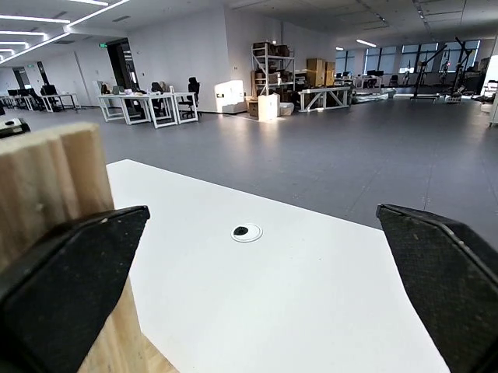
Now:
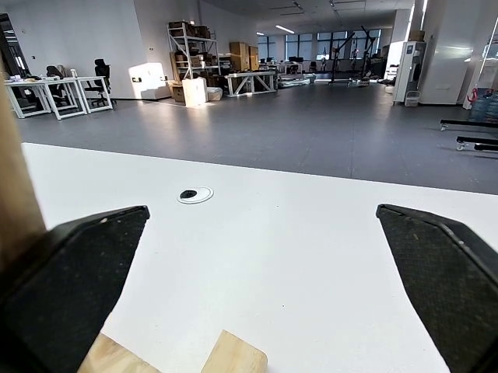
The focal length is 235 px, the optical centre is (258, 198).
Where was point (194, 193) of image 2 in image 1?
[246, 230]
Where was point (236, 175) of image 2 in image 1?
[285, 216]
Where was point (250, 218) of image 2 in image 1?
[288, 267]
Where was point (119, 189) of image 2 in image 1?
[188, 216]
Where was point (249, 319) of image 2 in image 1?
out of view
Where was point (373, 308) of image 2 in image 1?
out of view
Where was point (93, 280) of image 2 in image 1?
on the gripper
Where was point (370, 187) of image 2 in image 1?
hidden
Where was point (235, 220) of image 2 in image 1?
[274, 266]
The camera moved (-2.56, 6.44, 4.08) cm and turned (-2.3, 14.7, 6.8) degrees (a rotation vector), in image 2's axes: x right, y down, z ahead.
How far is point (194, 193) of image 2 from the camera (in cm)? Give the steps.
Match in image 1: (246, 230)
Lens distortion: small
Without the rotation = (246, 230) rotated by (2.3, -14.7, -6.8) degrees = (187, 227)
Parallax in y = 227 - 193 = 34 px
Pixels from centre = 227 - 198 = 29 px
Depth = (focal length × move down - pixels from centre × move ahead) / parallax = (235 × 6.44 - 29 × 4.08) / 34 = (1513.4 - 118.32) / 34 = 1395.08 / 34 = 41.0 cm
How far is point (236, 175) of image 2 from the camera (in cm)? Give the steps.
Match in image 1: (285, 216)
Lens distortion: small
Without the rotation = (285, 216) rotated by (2.3, -14.7, -6.8) degrees = (226, 207)
Parallax in y = 207 - 175 = 32 px
Pixels from centre = 207 - 198 = 9 px
Depth = (focal length × move down - pixels from centre × move ahead) / parallax = (235 × 6.44 - 9 × 4.08) / 32 = (1513.4 - 36.72) / 32 = 1476.68 / 32 = 46.1 cm
